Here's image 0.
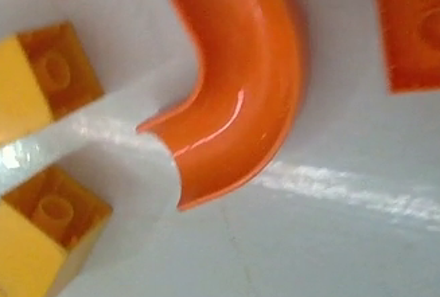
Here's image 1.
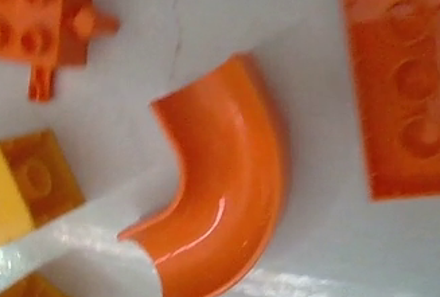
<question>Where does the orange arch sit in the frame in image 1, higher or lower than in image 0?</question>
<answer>lower</answer>
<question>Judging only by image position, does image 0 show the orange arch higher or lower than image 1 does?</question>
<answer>higher</answer>
